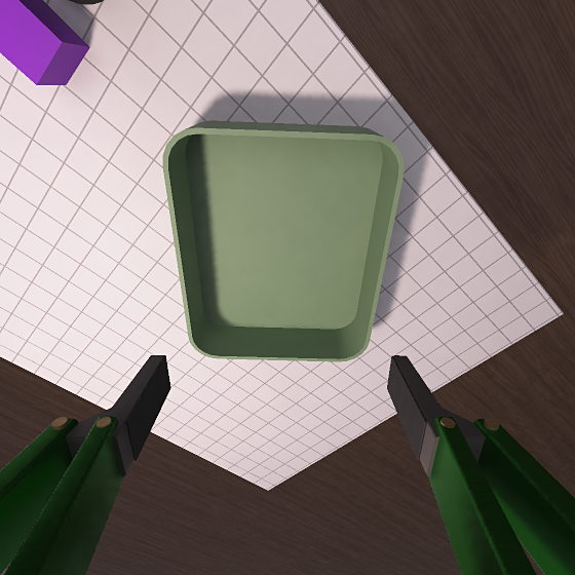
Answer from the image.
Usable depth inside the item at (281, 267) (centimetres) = 6.6
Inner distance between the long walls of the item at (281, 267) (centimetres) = 22.8
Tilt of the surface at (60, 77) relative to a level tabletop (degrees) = 90
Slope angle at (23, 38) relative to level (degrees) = 0
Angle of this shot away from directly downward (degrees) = 31
